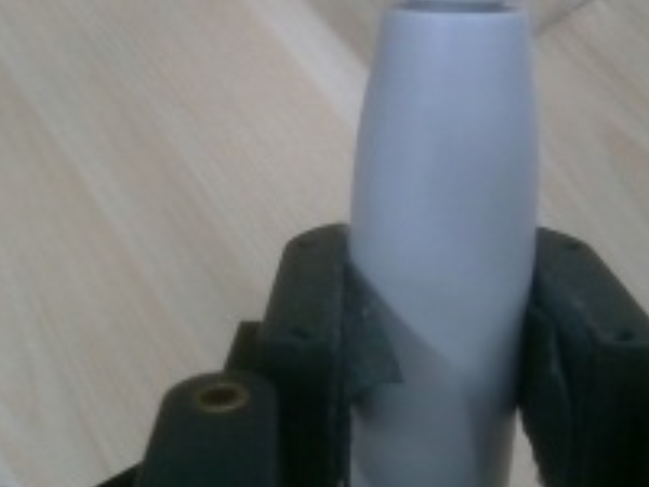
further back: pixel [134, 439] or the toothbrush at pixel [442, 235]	Pixel [134, 439]
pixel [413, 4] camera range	8 cm
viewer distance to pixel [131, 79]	24 cm
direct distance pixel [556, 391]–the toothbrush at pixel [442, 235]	2 cm
